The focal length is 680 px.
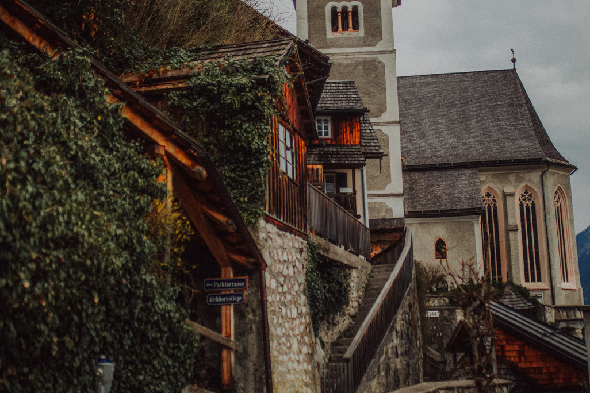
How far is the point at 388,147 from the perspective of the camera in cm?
2953

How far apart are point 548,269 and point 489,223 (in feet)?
11.7

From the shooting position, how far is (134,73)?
1091 centimetres

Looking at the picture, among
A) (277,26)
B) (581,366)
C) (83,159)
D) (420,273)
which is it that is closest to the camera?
(83,159)

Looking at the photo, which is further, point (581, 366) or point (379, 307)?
point (379, 307)

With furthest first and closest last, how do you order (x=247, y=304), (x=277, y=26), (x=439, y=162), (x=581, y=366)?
(x=439, y=162) → (x=277, y=26) → (x=581, y=366) → (x=247, y=304)

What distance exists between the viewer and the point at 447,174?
108 feet

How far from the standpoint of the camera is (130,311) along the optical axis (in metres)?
6.42

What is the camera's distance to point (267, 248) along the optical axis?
34.9 feet

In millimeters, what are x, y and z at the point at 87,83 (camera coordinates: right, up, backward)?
(-2057, 1123, -6855)

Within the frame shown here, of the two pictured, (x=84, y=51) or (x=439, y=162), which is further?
(x=439, y=162)

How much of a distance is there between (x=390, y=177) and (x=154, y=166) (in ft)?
74.4

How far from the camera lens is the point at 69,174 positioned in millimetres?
5691

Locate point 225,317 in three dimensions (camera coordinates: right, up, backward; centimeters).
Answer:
(-99, -172, -986)

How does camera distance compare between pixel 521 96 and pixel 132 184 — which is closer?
pixel 132 184

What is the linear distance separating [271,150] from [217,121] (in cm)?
96

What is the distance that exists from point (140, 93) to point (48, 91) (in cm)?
381

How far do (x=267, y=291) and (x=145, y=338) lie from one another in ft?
12.3

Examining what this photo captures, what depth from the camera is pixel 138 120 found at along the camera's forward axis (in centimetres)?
750

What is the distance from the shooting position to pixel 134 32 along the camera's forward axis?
483 inches

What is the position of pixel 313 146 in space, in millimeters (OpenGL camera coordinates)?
(551, 1471, -19884)

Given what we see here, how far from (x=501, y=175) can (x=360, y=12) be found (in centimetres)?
1082

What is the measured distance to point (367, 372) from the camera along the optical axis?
522 inches
